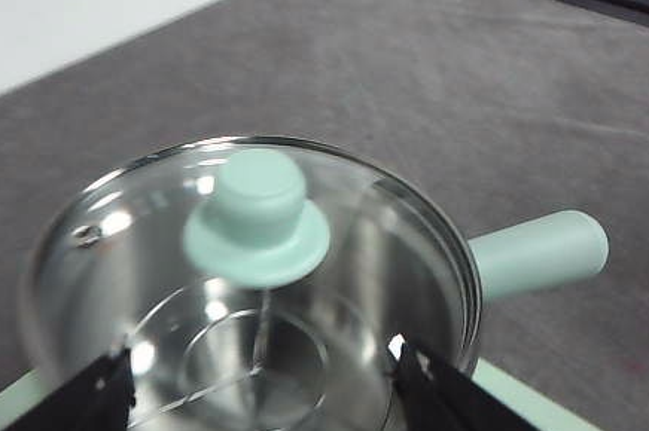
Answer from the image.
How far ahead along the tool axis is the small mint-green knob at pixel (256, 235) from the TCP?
91 millimeters or so.

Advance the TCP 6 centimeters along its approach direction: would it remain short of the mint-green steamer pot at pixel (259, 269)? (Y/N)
Y

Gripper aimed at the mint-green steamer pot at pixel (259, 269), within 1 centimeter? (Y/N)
N

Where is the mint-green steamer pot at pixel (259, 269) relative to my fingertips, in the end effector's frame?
Go 3 millimeters left, 24 millimeters down and 89 millimeters forward.

